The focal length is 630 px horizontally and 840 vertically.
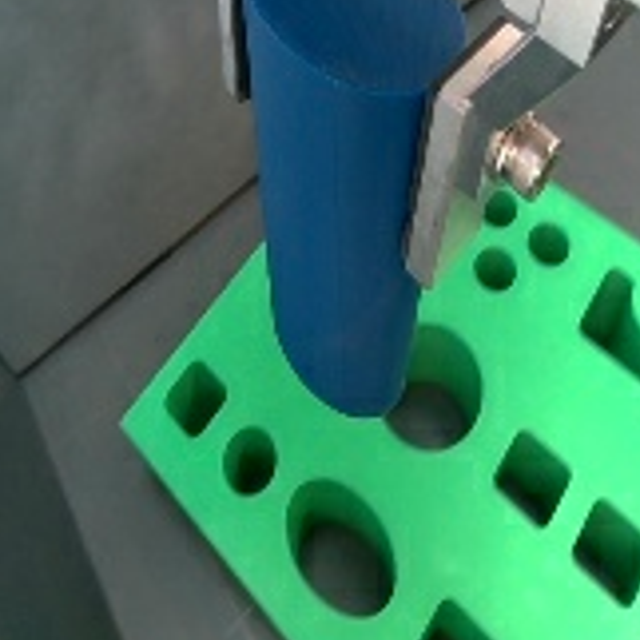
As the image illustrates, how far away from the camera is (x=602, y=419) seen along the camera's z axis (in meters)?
0.294

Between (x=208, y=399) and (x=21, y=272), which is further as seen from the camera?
(x=21, y=272)

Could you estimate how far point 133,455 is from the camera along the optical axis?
14.24 inches

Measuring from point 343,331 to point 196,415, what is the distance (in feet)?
0.674

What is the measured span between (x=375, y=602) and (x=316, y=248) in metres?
0.213

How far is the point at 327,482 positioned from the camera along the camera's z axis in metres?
0.298

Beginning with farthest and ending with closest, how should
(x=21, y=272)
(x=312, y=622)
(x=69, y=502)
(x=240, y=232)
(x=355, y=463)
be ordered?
(x=240, y=232) > (x=21, y=272) > (x=69, y=502) > (x=355, y=463) > (x=312, y=622)

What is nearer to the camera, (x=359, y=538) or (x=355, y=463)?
(x=355, y=463)

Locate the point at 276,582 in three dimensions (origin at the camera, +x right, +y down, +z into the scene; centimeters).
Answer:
(-1.9, 8.6, 27.8)

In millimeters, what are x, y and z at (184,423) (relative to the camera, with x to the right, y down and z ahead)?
(-74, 42, 342)

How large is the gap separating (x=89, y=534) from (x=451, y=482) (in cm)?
19.9

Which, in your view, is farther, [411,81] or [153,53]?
[153,53]

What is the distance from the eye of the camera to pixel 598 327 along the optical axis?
1.164 feet

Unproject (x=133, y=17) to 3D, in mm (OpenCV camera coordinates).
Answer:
(-119, -144, 384)

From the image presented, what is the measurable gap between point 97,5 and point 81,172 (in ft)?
0.258

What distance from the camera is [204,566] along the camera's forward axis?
33.3 cm

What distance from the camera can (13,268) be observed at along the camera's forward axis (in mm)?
375

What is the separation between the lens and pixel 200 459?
0.305 m

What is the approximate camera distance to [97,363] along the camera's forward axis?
1.272 feet

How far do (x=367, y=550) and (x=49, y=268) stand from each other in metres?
0.231

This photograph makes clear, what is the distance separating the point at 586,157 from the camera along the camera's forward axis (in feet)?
1.369

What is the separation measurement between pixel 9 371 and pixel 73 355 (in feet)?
0.125

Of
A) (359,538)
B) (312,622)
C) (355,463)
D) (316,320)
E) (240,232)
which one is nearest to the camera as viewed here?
(316,320)
